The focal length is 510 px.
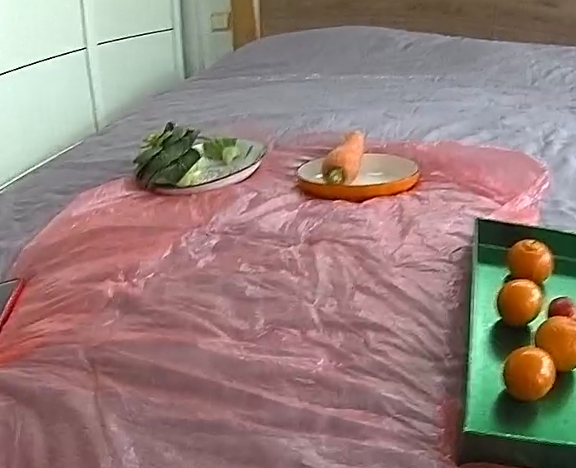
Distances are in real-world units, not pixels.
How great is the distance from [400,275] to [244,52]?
1.445m

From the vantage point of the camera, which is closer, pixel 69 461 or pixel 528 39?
pixel 69 461

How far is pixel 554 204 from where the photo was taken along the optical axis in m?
0.624

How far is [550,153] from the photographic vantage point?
82.8 cm

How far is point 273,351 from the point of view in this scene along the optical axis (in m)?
0.388

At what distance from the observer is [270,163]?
2.638 feet

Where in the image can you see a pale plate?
(241, 166)

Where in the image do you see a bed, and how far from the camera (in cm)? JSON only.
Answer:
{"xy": [532, 90], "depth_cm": 128.0}

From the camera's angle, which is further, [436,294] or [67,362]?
[436,294]

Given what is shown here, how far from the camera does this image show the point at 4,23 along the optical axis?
1.178 m

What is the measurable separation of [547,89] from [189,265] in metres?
1.211

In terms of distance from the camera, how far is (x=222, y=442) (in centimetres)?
31.0

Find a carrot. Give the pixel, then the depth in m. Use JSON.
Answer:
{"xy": [347, 155], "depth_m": 0.693}

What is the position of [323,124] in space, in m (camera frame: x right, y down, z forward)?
(0.062, -0.207, 0.952)

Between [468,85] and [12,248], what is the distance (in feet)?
3.828

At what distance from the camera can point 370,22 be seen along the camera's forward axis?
184.0 cm

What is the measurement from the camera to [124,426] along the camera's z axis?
0.331m

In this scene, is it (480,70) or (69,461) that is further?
(480,70)

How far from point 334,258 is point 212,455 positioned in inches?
9.88

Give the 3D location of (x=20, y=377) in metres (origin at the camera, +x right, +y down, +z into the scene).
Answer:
(-0.238, 0.112, 0.394)

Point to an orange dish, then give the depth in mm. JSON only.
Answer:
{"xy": [397, 181], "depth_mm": 660}
